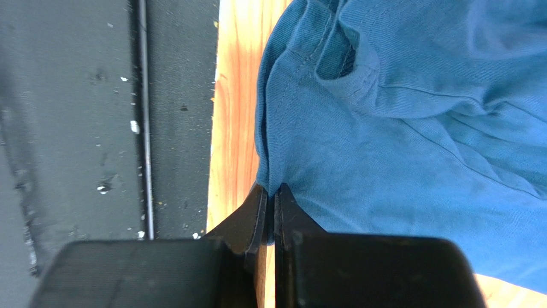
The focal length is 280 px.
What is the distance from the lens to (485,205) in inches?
7.18

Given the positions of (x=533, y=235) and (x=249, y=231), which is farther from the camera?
(x=533, y=235)

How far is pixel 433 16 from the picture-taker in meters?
0.132

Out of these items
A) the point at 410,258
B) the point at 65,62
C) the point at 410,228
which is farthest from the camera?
the point at 410,228

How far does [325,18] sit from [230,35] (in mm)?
45

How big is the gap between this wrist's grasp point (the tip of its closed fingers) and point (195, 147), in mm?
55

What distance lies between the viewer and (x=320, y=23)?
126mm

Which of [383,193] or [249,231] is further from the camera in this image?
[383,193]

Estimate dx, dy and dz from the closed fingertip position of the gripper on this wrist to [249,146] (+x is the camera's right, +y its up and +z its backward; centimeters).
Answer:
(-1.1, 2.1, -0.8)

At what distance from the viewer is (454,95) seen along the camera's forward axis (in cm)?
14.6

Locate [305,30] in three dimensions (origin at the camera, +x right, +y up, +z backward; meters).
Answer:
(0.016, 0.056, -0.126)

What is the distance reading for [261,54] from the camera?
137mm

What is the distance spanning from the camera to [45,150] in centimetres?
14.0

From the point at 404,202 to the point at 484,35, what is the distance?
0.102 m

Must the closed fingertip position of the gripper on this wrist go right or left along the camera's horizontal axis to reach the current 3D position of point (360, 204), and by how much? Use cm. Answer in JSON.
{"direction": "right", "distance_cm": 5.7}

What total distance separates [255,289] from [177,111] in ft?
0.404

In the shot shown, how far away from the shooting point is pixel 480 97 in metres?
0.150

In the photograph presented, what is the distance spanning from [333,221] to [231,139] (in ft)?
0.261

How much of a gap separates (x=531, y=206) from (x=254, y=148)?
194 millimetres

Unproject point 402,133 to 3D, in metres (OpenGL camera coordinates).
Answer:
(0.077, 0.011, -0.159)

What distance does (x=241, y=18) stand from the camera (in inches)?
5.07

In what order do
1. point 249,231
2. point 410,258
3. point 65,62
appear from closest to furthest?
point 410,258
point 249,231
point 65,62

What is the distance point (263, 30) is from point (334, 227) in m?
0.119

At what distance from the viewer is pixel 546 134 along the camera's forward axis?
162mm

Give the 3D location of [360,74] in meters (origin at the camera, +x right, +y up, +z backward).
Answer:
(0.042, 0.037, -0.128)

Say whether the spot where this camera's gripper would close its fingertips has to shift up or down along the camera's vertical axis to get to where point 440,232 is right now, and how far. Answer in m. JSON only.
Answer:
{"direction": "down", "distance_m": 0.037}
